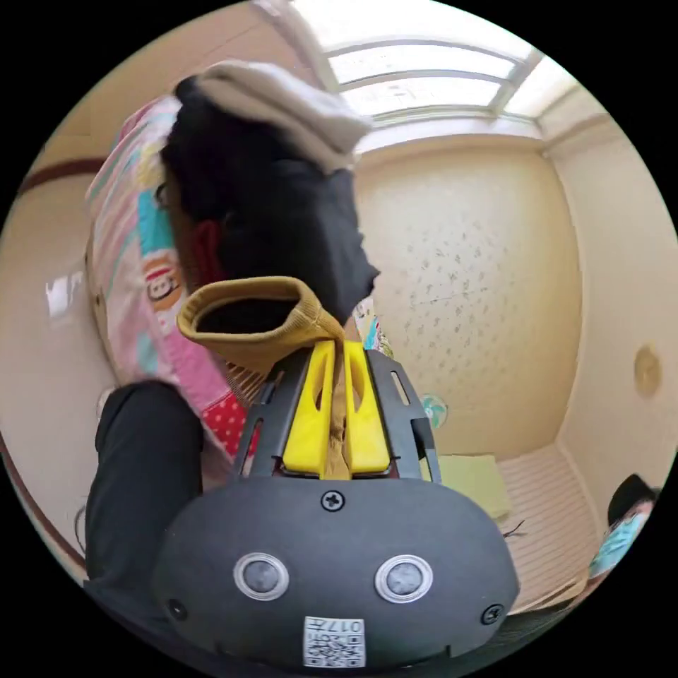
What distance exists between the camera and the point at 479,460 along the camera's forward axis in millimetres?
2323

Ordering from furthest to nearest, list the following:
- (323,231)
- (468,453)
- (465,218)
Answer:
(468,453) > (465,218) > (323,231)

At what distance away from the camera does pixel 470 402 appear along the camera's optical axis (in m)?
2.230

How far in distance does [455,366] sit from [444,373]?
0.530 feet

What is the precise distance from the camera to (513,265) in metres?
1.642

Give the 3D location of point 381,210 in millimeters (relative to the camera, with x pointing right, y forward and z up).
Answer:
(428, 1933, 1546)

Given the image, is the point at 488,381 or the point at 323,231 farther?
the point at 488,381

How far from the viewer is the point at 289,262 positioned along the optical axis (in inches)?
11.59

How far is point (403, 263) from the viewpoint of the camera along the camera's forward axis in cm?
203.8

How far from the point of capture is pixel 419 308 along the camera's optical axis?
2116mm

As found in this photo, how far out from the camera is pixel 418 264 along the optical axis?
1994 mm

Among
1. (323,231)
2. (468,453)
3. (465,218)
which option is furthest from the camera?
(468,453)

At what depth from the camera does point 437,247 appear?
187.6 cm

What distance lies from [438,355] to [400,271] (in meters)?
1.062

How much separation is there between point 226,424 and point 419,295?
2.159 m

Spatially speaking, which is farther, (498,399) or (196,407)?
(498,399)

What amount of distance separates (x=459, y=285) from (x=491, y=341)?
755 millimetres

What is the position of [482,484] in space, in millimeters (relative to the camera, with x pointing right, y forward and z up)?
(1981, 2007, -1952)

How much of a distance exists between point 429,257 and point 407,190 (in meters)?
0.833

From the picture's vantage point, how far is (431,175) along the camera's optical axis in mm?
1622

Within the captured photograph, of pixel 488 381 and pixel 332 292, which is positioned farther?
pixel 488 381

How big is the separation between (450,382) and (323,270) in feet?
7.902

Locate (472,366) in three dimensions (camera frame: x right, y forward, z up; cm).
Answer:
(154.1, 209.2, -23.5)
